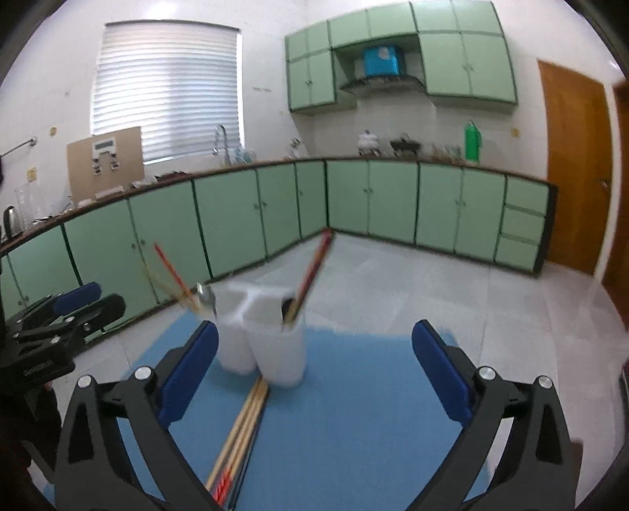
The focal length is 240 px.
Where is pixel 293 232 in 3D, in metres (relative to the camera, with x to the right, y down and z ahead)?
(-0.190, -0.227, 2.110)

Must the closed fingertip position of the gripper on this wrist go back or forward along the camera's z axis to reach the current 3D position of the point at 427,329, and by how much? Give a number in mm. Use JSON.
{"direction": "back", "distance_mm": 35}

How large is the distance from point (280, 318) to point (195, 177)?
1.33 meters

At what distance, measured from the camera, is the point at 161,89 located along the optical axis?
128.7 cm

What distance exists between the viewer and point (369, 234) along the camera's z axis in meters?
2.25

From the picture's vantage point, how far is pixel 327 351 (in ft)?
1.24

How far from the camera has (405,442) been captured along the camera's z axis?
21.6cm

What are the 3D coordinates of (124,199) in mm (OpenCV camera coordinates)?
(-1044, -318, 988)

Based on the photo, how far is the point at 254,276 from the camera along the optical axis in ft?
5.59

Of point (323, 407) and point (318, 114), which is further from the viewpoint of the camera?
point (318, 114)

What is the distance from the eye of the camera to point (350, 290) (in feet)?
4.84

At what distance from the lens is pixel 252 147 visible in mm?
2171

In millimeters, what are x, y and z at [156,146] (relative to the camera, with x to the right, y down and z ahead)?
(-1257, -877, 1452)

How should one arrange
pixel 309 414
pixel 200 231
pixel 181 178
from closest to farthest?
1. pixel 309 414
2. pixel 181 178
3. pixel 200 231

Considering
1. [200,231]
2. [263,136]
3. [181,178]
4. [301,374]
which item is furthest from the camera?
[263,136]

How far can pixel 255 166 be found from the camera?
64.03 inches

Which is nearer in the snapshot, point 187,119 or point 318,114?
point 187,119

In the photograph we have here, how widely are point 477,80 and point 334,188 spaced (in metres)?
1.71

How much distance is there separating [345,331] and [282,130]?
7.291 feet

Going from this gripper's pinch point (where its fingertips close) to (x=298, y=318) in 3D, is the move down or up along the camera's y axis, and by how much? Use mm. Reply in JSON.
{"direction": "down", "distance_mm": 36}

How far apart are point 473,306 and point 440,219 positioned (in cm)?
82.1

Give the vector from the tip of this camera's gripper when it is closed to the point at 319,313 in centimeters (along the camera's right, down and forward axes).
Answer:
(1.8, 26.6, 115.7)

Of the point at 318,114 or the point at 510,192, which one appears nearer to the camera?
the point at 510,192

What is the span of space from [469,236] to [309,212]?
1.43 m

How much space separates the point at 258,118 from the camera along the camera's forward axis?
2114 millimetres

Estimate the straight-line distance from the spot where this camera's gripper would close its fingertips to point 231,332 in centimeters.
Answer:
20.1

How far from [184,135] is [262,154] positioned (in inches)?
34.30
